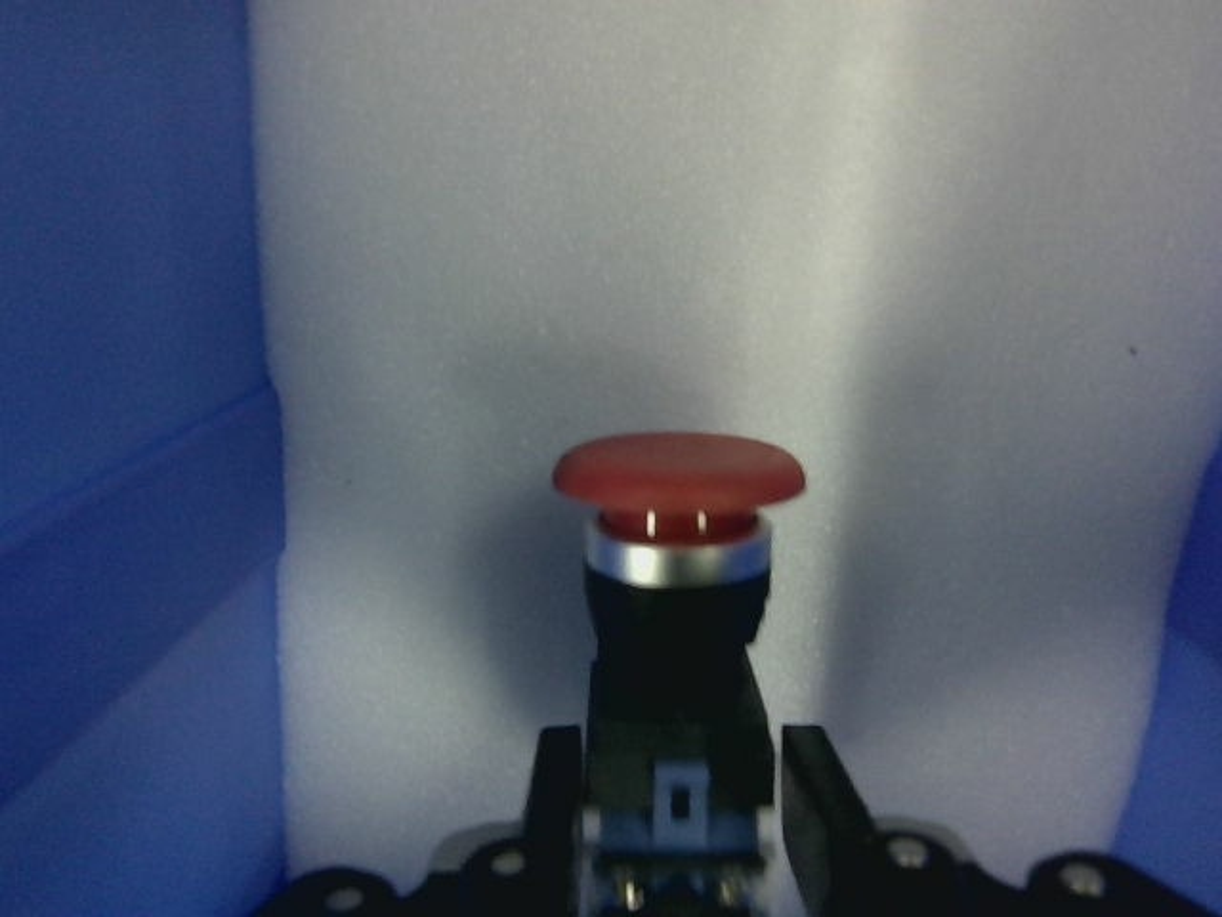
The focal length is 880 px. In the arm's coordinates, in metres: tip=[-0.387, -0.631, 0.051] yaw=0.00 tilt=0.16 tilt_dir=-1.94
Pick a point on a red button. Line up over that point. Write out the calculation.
Red button: at (673, 488)
Spot straight below the gripper: (682, 784)
Gap right in the image ≈ -0.002 m
Gap up in the image ≈ 0.057 m
Image right, in the arm's axes = (cos(yaw), sin(yaw)) = (cos(0.00), sin(0.00)) = (1.000, 0.000)
Image up, in the arm's axes = (-sin(yaw), cos(yaw)) = (0.000, 1.000)
Move = gap right * image right + gap up * image up = -0.002 * (1.000, 0.000) + 0.057 * (0.000, 1.000) = (-0.002, 0.057) m
Goal = tip + move = (-0.387, -0.631) + (-0.002, 0.057) = (-0.389, -0.574) m
Distance to move = sqrt((-0.002)^2 + 0.057^2) = 0.057 m
Lined up before moving (within 0.02 m)? 0.057 >= 0.02, so no
